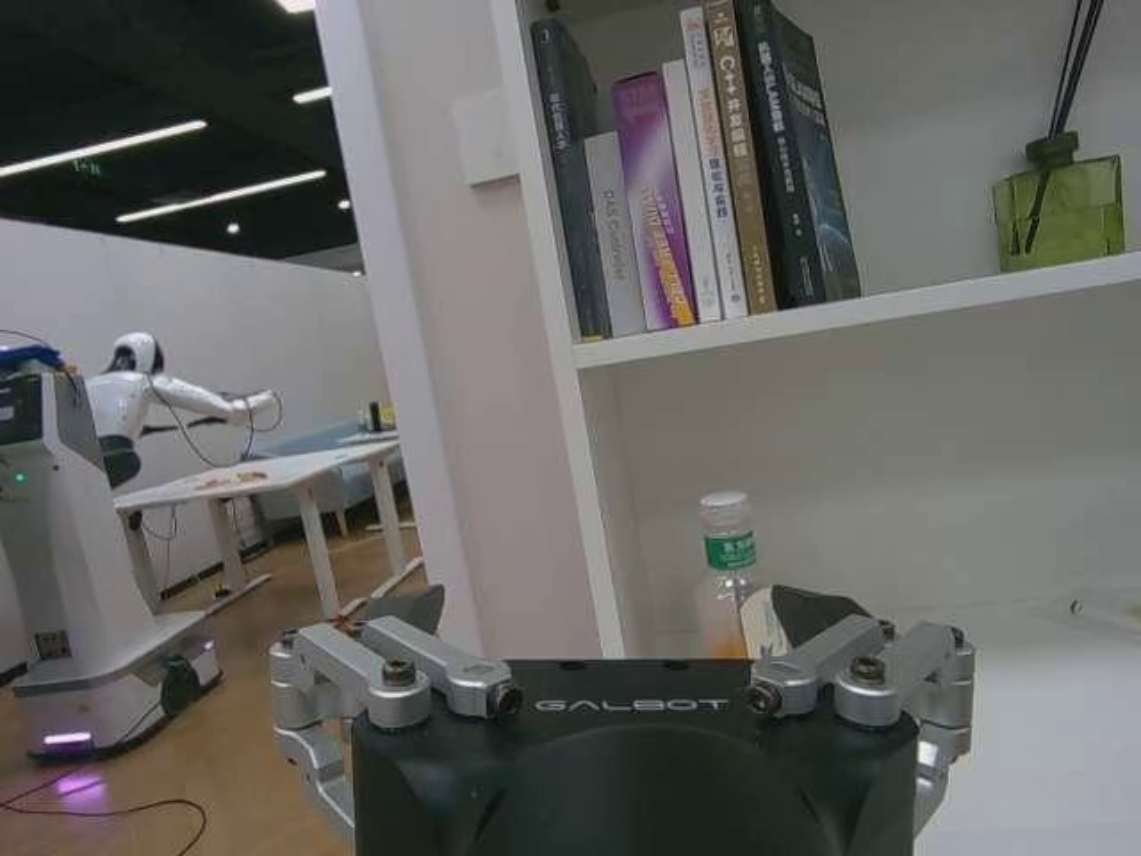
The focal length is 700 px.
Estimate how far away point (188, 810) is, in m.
1.974
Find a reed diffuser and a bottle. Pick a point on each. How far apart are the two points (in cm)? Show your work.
Reed diffuser: pixel (1059, 213), depth ≈ 65.2 cm
Bottle: pixel (731, 580), depth ≈ 57.1 cm
Offset across the image ≈ 46.2 cm
Depth offset = 65.2 - 57.1 = 8.1 cm
Straight-line distance = sqrt(offset across the image^2 + depth offset^2) = sqrt(46.2^2 + 8.1^2) = 46.9 cm
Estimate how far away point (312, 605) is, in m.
3.601
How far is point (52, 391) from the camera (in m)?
2.303
